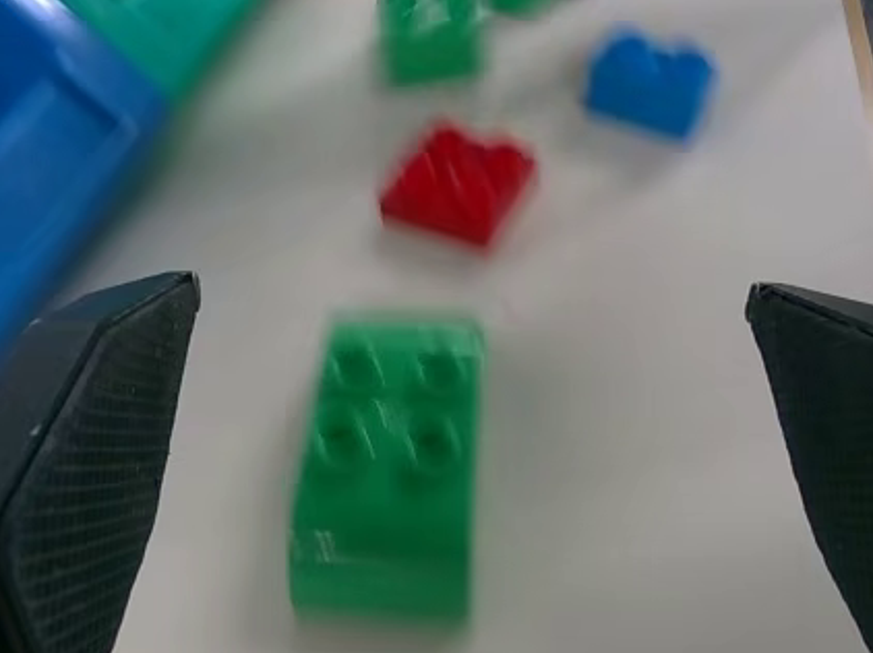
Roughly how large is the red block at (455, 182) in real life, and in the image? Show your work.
Real size ≈ 3.2 cm
Edges: (399, 166), (518, 200)
Size in the image = √((518 - 399)² + (200 - 166)²) = 124 px
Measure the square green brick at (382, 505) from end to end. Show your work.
Real size ≈ 5.9 cm
Edges: (377, 615), (393, 317)
Size in the image = √((393 - 377)² + (615 - 317)²) = 298 px
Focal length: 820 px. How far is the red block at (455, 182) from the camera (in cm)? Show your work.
Distance from the camera = focal length · real size / size in the image = 820 · 3.2 / 124 = 21.2 cm
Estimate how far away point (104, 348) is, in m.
0.073
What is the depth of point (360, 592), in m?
0.150
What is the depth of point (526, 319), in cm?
20.1
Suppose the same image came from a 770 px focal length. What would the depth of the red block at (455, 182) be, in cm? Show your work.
Distance from the camera = focal length · real size / size in the image = 770 · 3.2 / 124 = 19.9 cm
